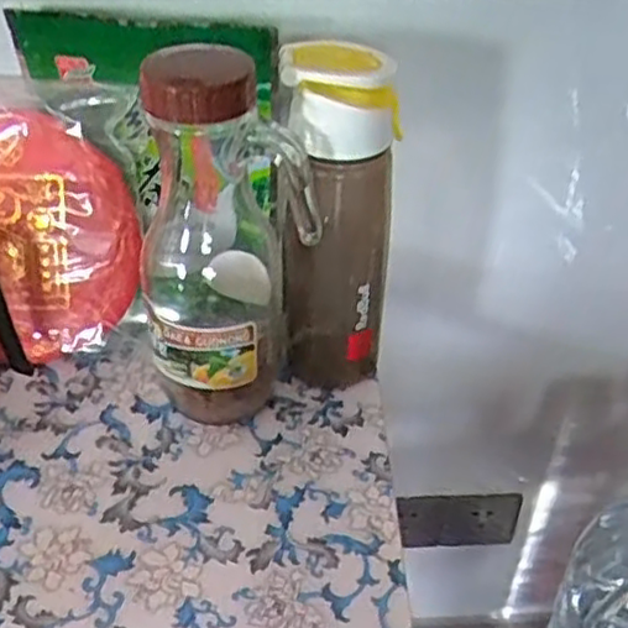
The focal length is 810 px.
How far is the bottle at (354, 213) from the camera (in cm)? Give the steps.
Edges: (336, 40), (345, 388)
True span ~ 23.9 cm
Apparent span = sqrt((345 - 336)**2 + (388 - 40)**2) = 348 px
Depth = focal length * true span / apparent span = 810 * 23.9 / 348 = 55.6 cm
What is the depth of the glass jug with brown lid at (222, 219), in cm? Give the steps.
Edges: (226, 45), (231, 422)
True span ~ 25.0 cm
Apparent span = sqrt((231 - 226)**2 + (422 - 45)**2) = 377 px
Depth = focal length * true span / apparent span = 810 * 25.0 / 377 = 53.7 cm
